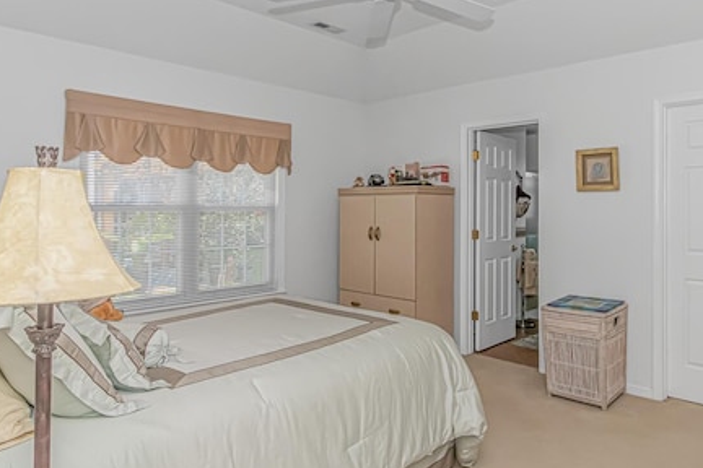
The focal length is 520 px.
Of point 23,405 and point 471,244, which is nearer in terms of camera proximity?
point 23,405

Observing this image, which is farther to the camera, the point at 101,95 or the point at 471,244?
the point at 471,244

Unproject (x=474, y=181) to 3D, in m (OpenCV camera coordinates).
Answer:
(1.10, -0.47, 4.52)

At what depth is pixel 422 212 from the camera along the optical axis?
427 cm

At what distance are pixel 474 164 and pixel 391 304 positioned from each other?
143 centimetres

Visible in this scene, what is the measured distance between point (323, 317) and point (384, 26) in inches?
69.7

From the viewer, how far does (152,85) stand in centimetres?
384

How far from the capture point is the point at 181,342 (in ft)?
8.46

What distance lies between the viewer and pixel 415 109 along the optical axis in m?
4.84

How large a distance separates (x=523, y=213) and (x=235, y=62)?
137 inches

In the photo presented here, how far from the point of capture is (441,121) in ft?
15.2

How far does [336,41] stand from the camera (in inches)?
167

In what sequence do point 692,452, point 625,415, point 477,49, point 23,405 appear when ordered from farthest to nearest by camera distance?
point 477,49 > point 625,415 > point 692,452 > point 23,405

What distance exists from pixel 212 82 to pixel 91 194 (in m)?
1.22

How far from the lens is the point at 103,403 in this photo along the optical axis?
5.37ft

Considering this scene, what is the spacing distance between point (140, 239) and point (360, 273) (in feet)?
5.84

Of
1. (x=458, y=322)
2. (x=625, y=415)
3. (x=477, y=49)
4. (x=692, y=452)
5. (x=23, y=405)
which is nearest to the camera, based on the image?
(x=23, y=405)

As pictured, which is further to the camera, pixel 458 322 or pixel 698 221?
pixel 458 322

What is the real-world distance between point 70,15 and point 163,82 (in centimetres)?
73

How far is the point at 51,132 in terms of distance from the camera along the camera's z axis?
11.3ft

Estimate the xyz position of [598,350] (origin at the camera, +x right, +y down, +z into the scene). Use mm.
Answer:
(1607, 755, 3269)

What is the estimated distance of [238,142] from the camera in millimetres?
4254

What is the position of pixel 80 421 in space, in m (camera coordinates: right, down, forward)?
(-0.77, 0.54, 1.62)
